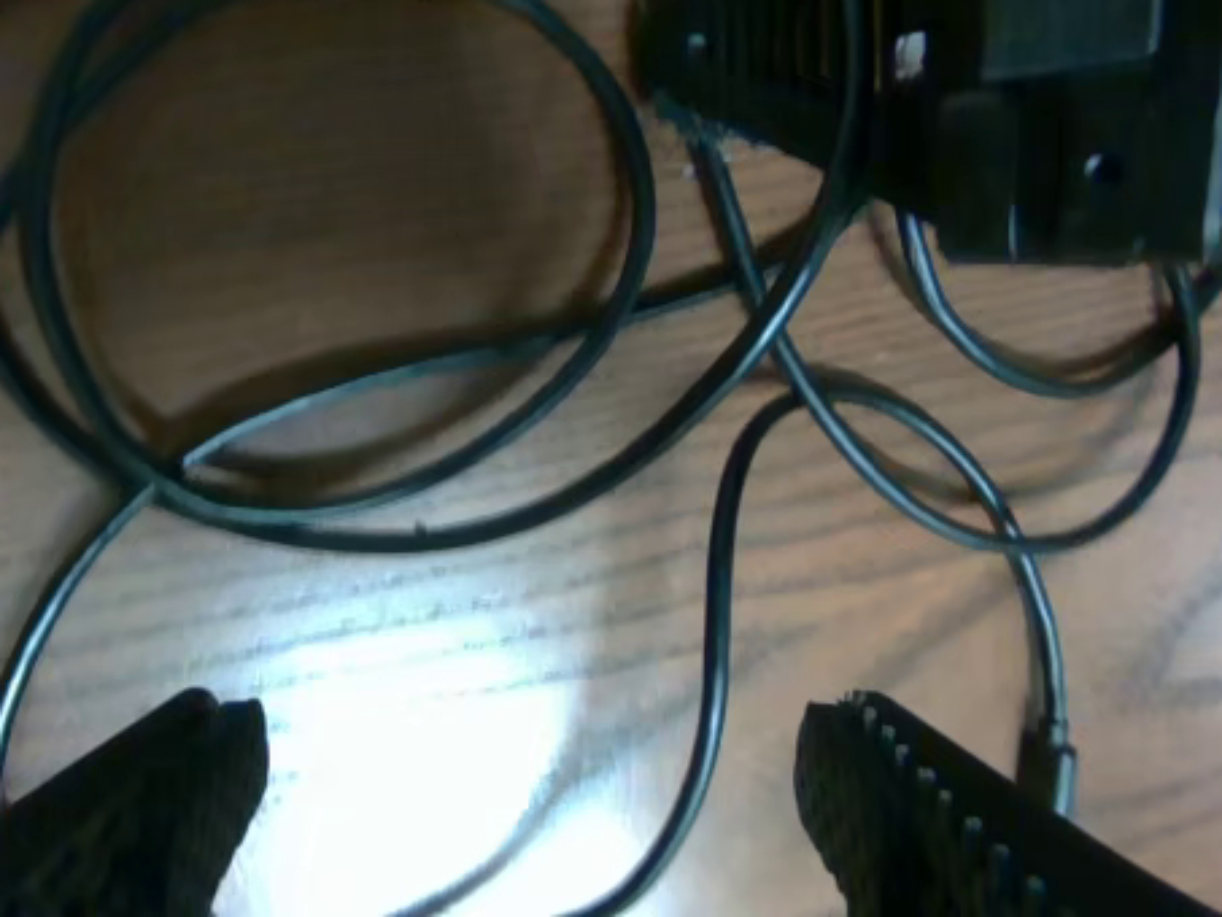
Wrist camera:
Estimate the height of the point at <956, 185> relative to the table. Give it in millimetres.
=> 91
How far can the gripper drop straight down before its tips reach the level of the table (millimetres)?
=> 83
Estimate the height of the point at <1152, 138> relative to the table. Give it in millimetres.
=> 108
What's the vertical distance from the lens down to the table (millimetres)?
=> 172
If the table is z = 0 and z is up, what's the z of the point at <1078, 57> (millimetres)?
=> 104
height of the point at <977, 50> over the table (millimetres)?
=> 96
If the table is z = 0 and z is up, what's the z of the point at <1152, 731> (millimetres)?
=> 0
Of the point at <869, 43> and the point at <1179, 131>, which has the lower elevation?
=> point at <869, 43>
